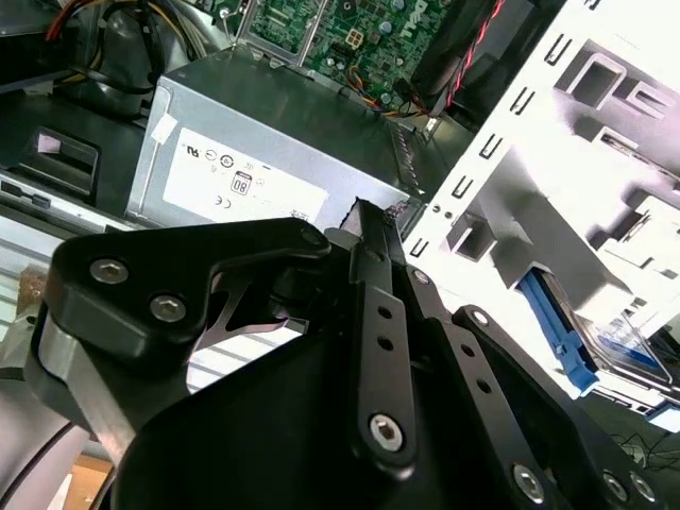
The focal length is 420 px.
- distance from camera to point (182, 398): 66 mm
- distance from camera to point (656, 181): 361 mm
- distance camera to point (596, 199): 372 mm
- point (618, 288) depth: 256 mm
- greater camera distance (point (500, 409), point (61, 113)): point (61, 113)
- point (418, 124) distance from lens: 340 mm
